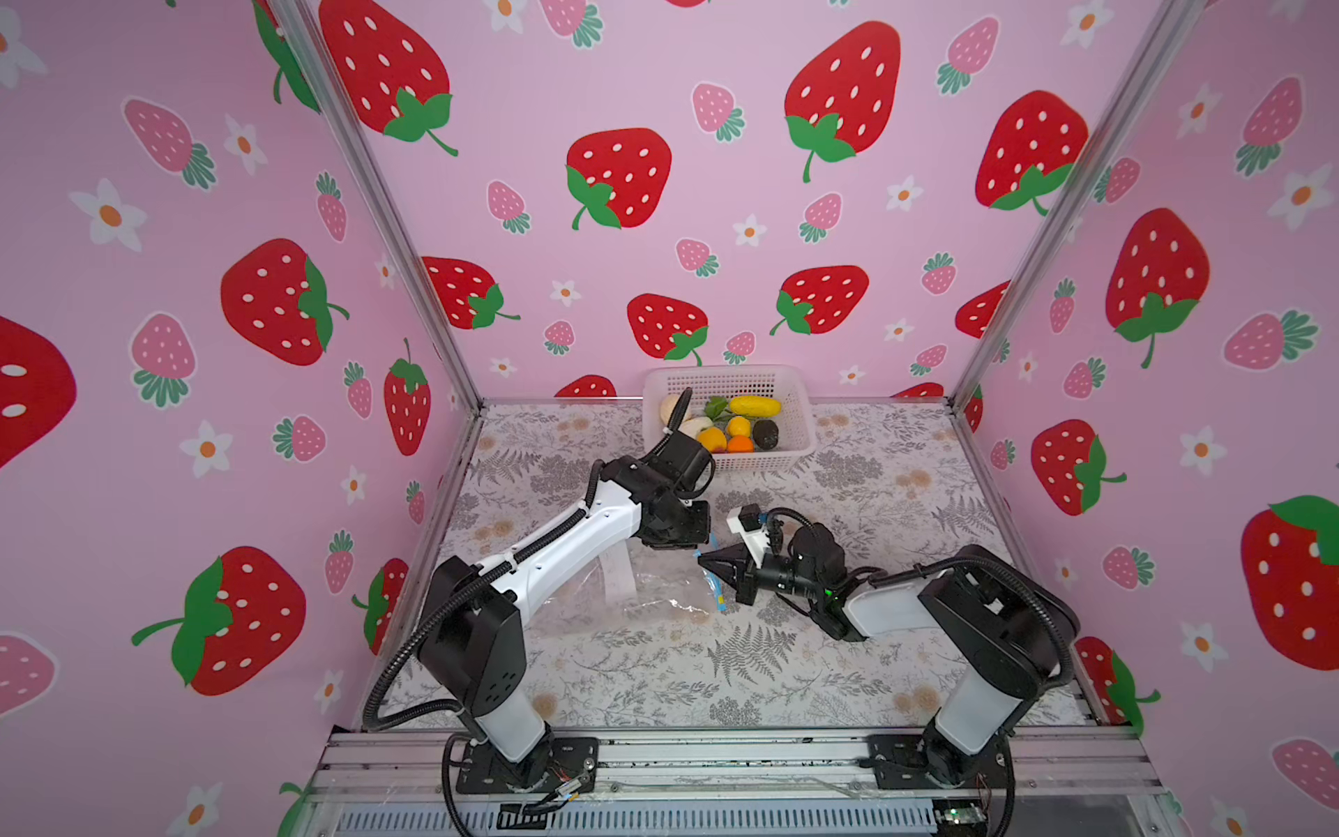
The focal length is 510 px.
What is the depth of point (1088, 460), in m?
0.88
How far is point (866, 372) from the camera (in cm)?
121.8
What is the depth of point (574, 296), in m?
1.07
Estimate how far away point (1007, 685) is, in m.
0.49
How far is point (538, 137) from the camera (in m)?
0.83
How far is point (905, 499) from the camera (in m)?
1.07
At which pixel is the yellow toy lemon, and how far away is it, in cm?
(738, 427), 113.0 cm
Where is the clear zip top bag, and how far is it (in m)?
(653, 589), 0.938 m
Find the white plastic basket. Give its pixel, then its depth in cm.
(789, 383), 115.0 cm
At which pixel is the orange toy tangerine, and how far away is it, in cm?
(738, 443), 111.0 cm
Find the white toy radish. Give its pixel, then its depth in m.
(692, 427), 1.126 m
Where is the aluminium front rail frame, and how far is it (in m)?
(1091, 780), 0.742 m
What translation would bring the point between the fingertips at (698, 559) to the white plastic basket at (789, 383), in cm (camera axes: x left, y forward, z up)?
-21.0, 31.5, 32.8
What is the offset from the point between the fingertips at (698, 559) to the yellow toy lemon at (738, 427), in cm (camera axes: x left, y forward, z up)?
-9.5, 29.5, 22.9
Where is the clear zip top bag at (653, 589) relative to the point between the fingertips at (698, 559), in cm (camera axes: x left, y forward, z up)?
8.1, 10.3, -7.7
